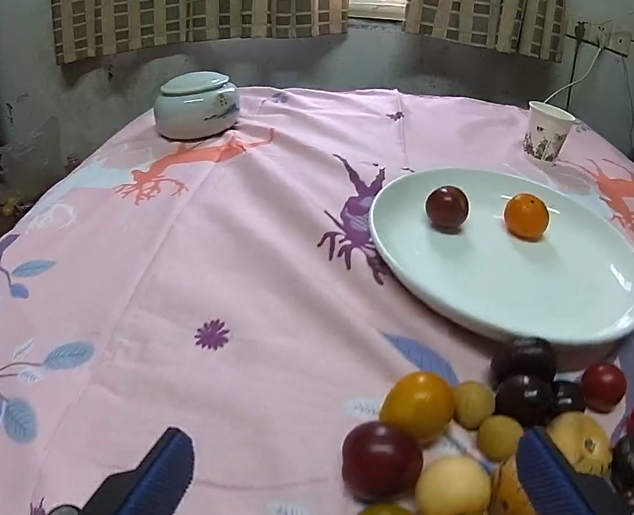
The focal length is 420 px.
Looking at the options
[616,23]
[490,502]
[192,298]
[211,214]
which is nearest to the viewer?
[490,502]

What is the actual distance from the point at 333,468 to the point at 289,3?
1.134 meters

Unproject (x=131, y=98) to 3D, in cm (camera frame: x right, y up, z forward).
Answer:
(-61.7, 53.9, 123.2)

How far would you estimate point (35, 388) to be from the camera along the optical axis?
0.235 metres

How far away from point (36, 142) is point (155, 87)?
452mm

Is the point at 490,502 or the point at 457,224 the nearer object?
the point at 490,502

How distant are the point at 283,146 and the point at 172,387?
0.390m

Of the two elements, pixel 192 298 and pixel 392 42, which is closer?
pixel 192 298

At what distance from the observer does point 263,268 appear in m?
0.339

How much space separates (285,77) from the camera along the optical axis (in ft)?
3.957

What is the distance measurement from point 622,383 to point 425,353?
138 mm

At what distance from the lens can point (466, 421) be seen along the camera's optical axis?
0.209m

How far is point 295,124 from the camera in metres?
0.627

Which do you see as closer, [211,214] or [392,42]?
[211,214]

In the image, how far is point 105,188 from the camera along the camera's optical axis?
475mm

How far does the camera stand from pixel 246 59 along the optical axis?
1.181 metres

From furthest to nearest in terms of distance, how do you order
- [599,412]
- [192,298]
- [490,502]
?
[192,298], [599,412], [490,502]

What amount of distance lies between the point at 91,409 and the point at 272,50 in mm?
1181

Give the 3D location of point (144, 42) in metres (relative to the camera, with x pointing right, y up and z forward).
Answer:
(-0.538, 0.675, 1.102)

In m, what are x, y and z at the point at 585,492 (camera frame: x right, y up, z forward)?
(0.059, -0.050, 0.068)

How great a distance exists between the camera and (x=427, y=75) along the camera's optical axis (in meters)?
1.172

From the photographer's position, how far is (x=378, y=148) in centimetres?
56.3

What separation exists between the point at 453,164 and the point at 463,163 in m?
0.015
